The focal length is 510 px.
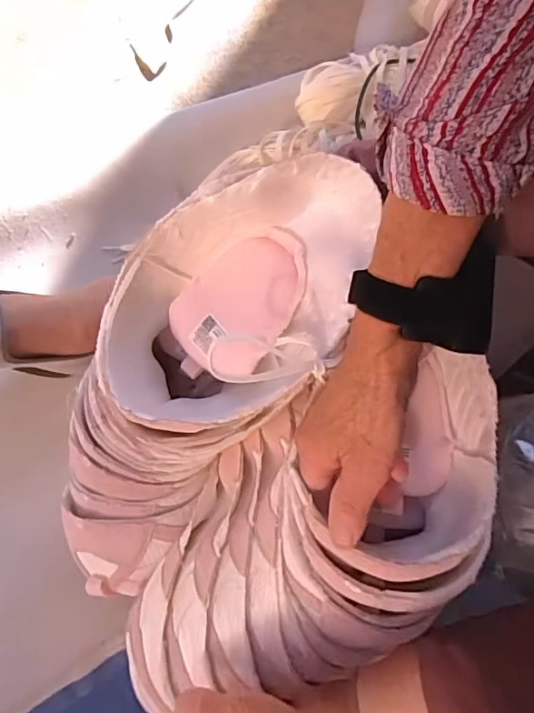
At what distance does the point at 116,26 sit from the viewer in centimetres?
66.6

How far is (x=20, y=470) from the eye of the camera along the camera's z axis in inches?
21.08

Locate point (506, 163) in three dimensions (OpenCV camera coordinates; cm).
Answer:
(11.6, -9.8, 24.4)

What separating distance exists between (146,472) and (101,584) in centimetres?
11.1

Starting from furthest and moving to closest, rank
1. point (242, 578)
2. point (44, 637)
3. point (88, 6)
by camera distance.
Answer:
point (88, 6) > point (44, 637) > point (242, 578)

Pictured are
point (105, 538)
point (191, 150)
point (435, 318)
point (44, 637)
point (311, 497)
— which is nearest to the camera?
point (435, 318)

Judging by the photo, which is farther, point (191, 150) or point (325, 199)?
point (191, 150)

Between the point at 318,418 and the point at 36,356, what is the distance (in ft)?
0.961

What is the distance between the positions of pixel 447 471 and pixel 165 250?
25.6 cm

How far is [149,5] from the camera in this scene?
0.683 m

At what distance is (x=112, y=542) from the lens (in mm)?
458

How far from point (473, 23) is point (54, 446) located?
1.675 feet

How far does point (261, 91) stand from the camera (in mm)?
628

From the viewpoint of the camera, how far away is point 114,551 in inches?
18.15

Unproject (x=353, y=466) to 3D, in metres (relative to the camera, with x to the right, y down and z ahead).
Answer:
(0.046, 0.055, 0.302)

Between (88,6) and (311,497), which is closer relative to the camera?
(311,497)

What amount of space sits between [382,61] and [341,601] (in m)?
0.561

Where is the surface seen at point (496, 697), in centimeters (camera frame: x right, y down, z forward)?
(13.4, 19.3, 35.4)

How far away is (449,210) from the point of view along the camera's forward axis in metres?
0.252

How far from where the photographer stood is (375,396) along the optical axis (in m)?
0.286

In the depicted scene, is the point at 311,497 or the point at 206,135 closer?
the point at 311,497

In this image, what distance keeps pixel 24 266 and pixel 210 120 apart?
295 mm

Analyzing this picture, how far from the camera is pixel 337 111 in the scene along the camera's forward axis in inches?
23.07
